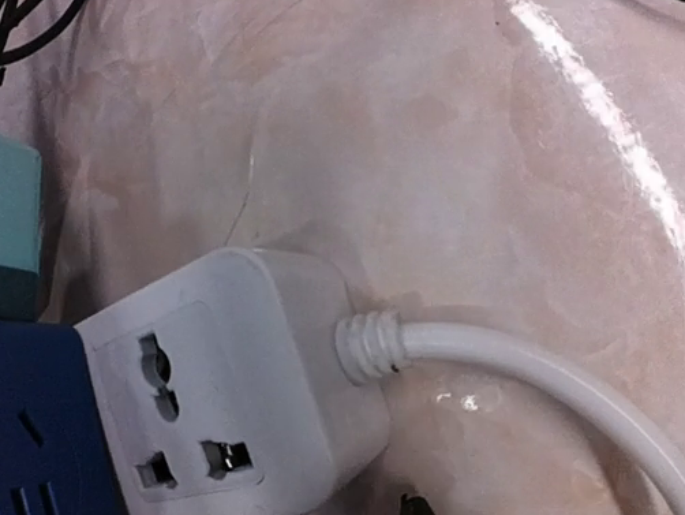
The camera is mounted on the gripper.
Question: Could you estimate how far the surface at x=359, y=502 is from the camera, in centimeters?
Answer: Estimated at 10.1 cm.

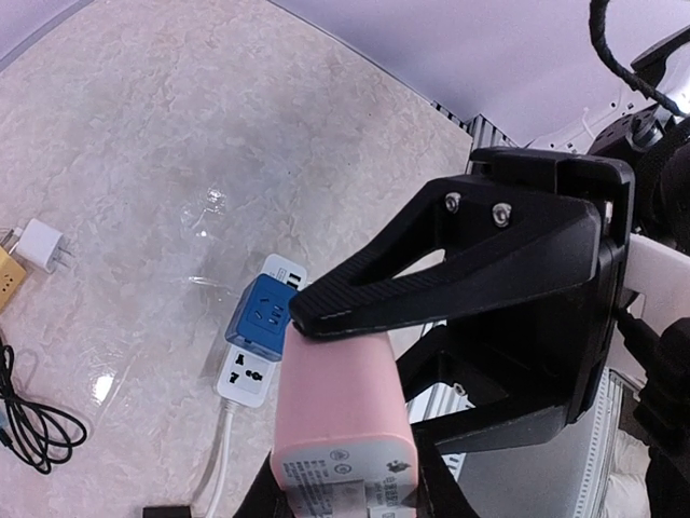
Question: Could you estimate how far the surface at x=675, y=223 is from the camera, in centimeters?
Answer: Estimated at 12.2 cm.

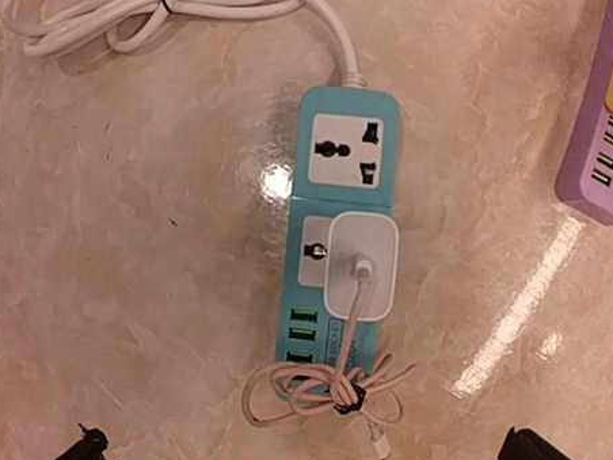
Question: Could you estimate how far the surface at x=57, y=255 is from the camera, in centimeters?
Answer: Estimated at 27.4 cm.

